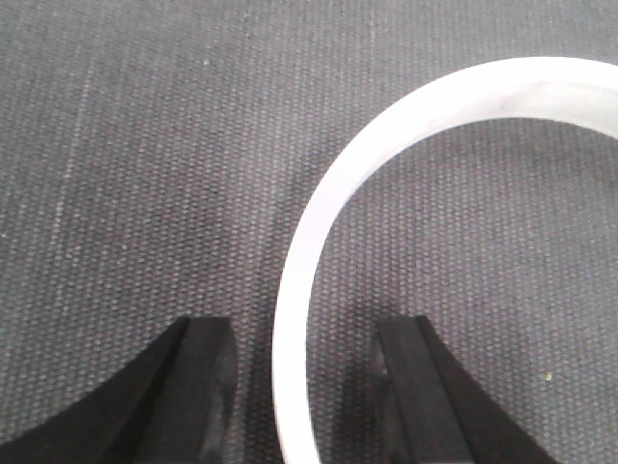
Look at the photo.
For this image, determine the depth of the point at column 151, row 260. A rough figure will do. 13 centimetres
Seen from the camera, which is farther off, the point at column 590, row 151 or the point at column 231, row 342? the point at column 590, row 151
does the camera sit more than 7 centimetres from the point at column 513, row 164 yes
